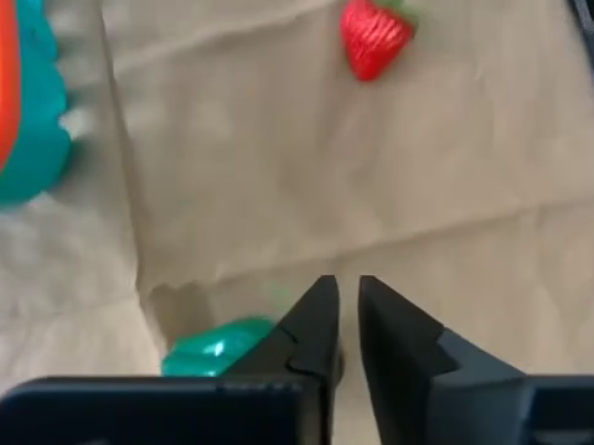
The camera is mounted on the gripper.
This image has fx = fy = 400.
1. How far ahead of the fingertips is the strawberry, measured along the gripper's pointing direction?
9.2 centimeters
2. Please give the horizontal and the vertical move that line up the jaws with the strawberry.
right 1.5 centimeters; up 7.4 centimeters
